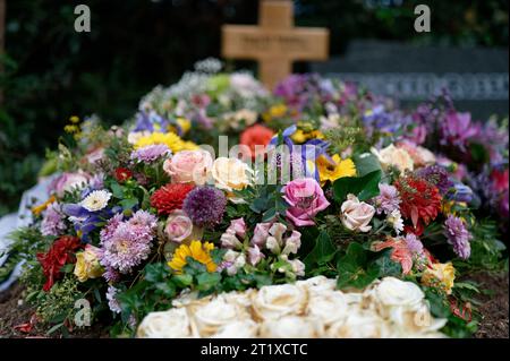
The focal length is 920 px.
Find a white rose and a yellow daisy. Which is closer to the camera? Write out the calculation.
White rose: at (359, 326), depth ≈ 103.8 cm
Yellow daisy: at (166, 140), depth ≈ 141.1 cm
Depths: 103.8 < 141.1
Closer: white rose
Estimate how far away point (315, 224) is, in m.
1.223
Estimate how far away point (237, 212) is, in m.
1.230
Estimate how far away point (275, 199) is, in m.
1.206
